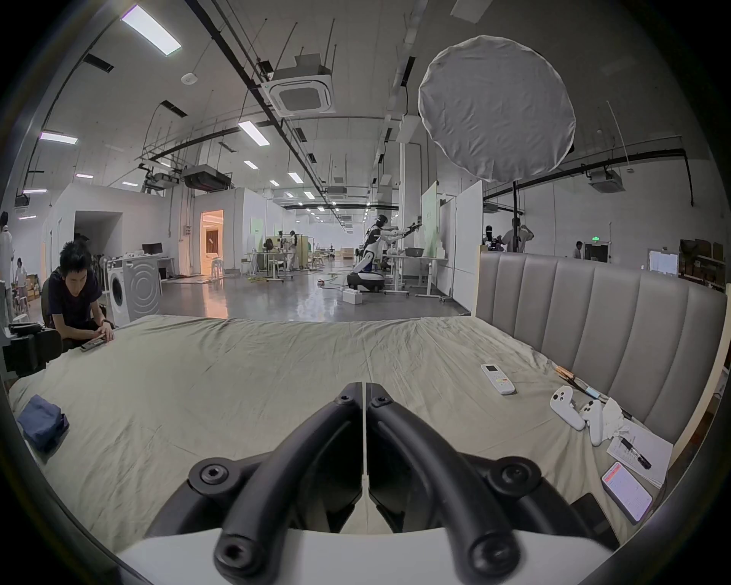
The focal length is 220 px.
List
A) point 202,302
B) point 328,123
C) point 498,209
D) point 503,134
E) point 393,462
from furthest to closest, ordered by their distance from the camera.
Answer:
1. point 498,209
2. point 328,123
3. point 202,302
4. point 503,134
5. point 393,462

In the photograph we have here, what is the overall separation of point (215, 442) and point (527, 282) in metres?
1.03

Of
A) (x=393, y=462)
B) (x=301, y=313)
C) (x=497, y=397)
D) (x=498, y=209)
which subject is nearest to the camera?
(x=393, y=462)

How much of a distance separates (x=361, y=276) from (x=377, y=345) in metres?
3.32

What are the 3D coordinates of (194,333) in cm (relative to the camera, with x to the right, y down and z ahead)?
(-73.1, 17.3, 72.4)

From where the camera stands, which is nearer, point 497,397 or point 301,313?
point 497,397

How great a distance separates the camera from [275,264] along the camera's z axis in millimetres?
5866

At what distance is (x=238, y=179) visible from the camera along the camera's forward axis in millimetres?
6094

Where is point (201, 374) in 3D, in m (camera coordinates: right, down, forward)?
(-0.466, 0.232, 0.468)

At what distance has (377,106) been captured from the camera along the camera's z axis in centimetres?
442.6

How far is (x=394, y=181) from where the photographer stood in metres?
6.64

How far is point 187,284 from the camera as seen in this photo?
460.4cm

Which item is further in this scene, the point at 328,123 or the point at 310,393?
the point at 328,123

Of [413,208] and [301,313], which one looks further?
[413,208]

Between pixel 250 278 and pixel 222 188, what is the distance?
3657 mm

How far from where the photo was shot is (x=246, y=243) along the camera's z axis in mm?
6298

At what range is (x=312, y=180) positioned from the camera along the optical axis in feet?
22.68

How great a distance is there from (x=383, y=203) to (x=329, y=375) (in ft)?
23.99

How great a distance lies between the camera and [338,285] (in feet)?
15.78

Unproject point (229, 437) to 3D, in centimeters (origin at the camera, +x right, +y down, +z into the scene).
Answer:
(-25.6, 27.1, 29.3)

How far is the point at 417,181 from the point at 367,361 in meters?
6.15

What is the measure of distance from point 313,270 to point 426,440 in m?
7.01

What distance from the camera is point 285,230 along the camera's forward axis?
695.8cm
